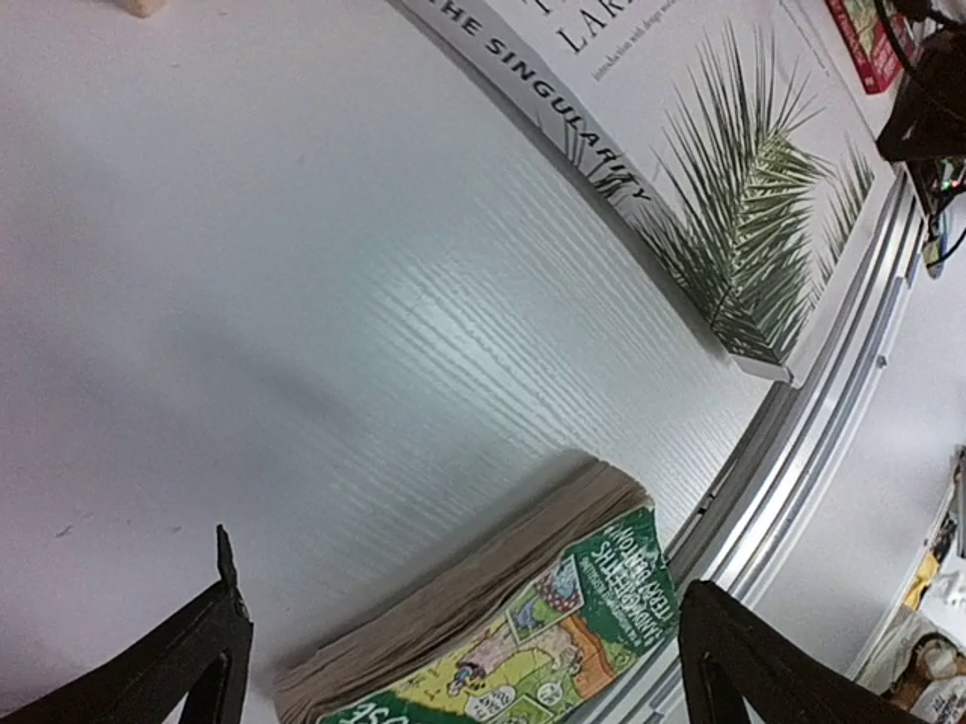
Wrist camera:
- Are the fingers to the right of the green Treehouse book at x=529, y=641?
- No
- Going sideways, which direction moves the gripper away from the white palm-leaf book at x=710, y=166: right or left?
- Left
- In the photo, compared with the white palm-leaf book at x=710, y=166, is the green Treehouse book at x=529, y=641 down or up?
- Down
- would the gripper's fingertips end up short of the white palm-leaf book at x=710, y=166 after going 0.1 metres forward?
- Yes
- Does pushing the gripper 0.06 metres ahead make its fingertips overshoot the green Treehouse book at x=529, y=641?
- No
